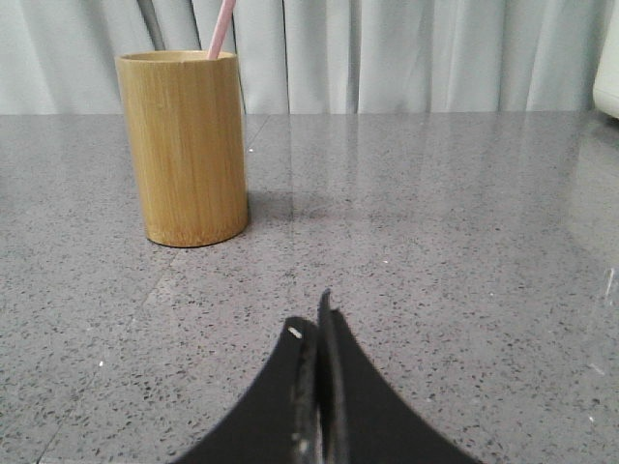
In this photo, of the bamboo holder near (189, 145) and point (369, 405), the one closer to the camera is point (369, 405).
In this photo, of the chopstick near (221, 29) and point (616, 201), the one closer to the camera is the chopstick near (221, 29).
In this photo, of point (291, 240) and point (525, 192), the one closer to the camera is point (291, 240).
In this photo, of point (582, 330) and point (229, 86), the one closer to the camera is point (582, 330).
